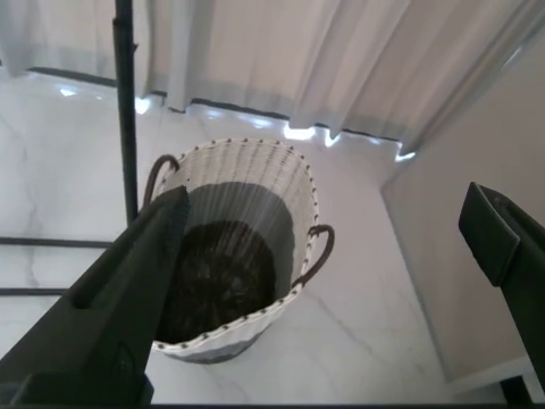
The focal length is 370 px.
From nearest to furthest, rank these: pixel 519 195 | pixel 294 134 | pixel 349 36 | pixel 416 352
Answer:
pixel 519 195 < pixel 416 352 < pixel 349 36 < pixel 294 134

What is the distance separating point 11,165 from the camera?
1.12 metres

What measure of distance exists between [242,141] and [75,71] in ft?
2.93

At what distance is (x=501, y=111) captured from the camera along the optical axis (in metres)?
1.05

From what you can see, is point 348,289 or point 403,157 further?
point 403,157

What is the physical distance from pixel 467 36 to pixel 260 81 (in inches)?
31.00

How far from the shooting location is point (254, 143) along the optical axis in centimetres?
84.4

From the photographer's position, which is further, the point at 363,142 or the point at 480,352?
the point at 363,142

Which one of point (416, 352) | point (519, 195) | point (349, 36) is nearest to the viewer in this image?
point (519, 195)

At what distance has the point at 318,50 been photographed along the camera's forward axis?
4.205ft

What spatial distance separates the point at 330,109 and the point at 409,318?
0.86 meters

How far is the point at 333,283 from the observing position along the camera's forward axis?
3.848 ft

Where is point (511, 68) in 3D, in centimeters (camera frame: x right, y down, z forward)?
(70.8, -40.3, 103.2)

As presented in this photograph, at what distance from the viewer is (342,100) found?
1451 millimetres

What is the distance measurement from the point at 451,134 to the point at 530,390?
803mm

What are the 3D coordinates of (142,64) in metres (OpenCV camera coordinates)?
(-0.451, -0.490, 1.307)

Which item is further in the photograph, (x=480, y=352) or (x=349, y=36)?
(x=349, y=36)

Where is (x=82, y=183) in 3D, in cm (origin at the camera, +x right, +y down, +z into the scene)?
(-57.4, -6.4, 114.9)

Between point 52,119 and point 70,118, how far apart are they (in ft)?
0.17

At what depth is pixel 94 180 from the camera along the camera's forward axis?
3.832ft

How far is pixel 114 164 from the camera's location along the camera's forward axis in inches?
48.03

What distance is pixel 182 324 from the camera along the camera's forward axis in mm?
967

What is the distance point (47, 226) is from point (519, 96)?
1.38 m
